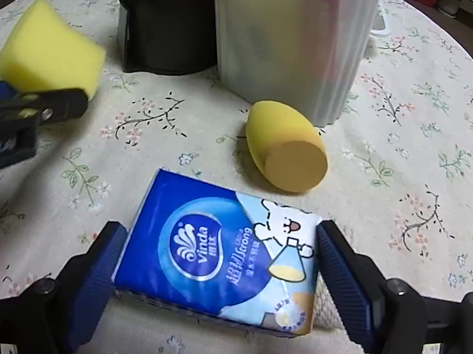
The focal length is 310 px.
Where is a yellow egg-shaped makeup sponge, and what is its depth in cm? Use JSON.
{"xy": [286, 145], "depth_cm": 15.5}
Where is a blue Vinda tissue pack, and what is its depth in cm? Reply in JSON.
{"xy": [205, 248], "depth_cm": 10.4}
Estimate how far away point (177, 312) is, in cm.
13.2
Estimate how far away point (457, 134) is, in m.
0.211
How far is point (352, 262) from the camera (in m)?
0.085
